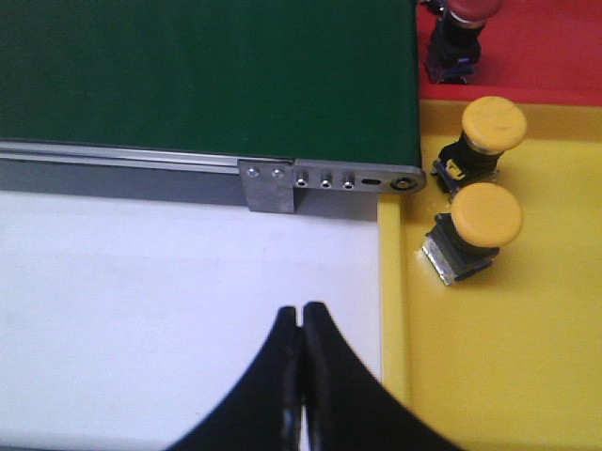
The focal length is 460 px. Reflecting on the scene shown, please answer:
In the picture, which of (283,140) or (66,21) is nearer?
(283,140)

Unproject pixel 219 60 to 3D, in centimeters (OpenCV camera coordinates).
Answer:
(-5.2, -10.2, 30.7)

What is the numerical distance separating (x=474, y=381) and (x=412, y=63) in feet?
0.68

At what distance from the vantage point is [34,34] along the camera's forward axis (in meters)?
0.32

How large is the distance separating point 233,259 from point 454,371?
16.0cm

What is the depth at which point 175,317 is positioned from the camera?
0.31 meters

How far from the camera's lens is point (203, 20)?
1.052 ft

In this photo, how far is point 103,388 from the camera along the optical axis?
288 mm

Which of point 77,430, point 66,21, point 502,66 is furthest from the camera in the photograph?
point 502,66

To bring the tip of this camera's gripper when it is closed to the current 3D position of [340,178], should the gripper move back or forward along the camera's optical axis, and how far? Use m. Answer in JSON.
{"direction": "forward", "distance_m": 0.163}

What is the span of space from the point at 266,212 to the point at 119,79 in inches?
5.17

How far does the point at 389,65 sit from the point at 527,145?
134mm

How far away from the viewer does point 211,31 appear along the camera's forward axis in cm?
31.7

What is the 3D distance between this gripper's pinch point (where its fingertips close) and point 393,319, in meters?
0.17

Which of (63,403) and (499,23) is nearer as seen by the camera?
(63,403)

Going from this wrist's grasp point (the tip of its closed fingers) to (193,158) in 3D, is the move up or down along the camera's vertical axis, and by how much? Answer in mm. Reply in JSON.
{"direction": "up", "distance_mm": 66}

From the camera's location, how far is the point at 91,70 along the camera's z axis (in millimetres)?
303

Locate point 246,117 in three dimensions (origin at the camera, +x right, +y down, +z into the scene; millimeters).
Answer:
(-32, -60, 289)

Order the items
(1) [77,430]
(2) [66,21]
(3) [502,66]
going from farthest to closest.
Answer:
1. (3) [502,66]
2. (2) [66,21]
3. (1) [77,430]

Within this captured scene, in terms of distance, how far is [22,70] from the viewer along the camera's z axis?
303 mm

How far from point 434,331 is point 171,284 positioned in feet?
0.58

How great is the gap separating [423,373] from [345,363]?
0.752 ft

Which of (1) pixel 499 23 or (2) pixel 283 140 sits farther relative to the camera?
(1) pixel 499 23

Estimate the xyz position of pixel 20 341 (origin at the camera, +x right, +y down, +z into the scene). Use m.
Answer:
(-0.179, 0.082, 0.301)

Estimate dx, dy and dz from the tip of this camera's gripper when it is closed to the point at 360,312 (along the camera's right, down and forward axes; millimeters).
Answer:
(39, 33, 191)

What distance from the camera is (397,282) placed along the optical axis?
0.944 ft

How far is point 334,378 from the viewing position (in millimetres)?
79
